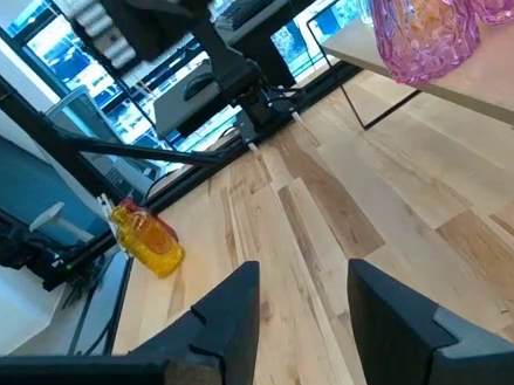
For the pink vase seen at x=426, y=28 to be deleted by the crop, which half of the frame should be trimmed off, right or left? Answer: right
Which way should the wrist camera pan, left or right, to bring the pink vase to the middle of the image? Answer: right
